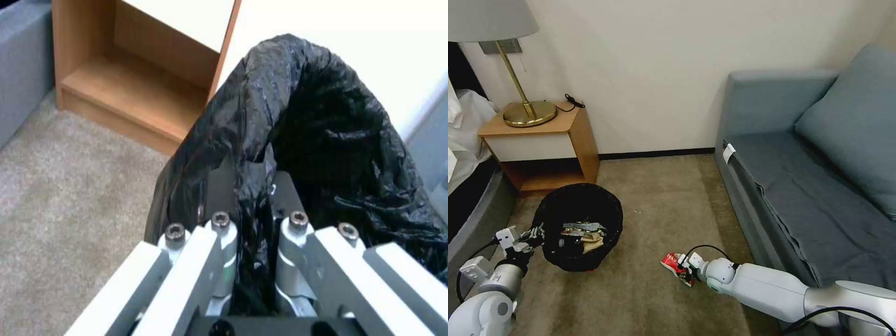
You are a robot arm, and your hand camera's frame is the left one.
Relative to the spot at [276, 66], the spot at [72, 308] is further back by 22.9 cm.
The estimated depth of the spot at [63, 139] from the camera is 56.4 cm.
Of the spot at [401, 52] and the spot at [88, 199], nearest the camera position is the spot at [88, 199].
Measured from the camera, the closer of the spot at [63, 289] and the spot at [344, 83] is the spot at [344, 83].
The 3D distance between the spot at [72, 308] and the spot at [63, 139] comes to 33.3 cm.
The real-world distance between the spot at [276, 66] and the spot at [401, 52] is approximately 93.5 cm.
